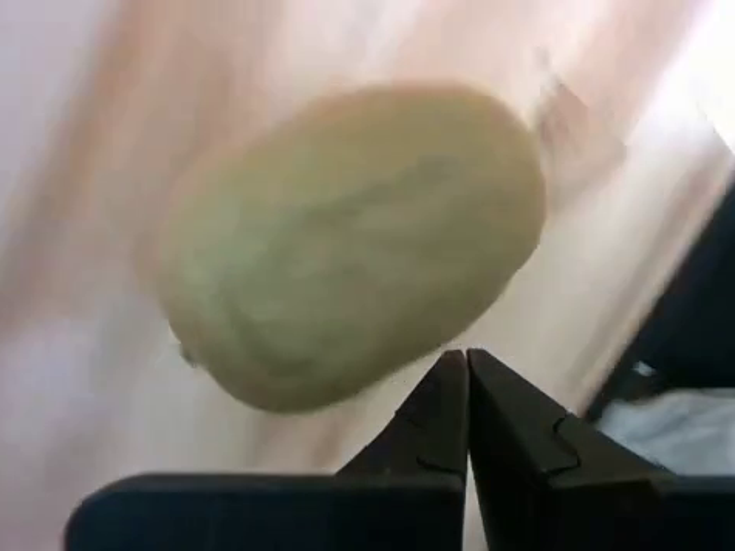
1. Please tell me the depth of the point at <417, 167> as seen from the camera. No need to be exact. Spell it out.
five inches
2. Please tell me the depth of the point at <489, 462> as seen from the camera. No need to be exact. Spell it out.
three inches
3. Please tell me the depth of the point at <307, 75> as seen from the camera. No need to be exact. Spell it out.
four inches
4. Please tell me the depth of the point at <557, 305> as seen from the camera. No need to be exact. Spell it out.
six inches
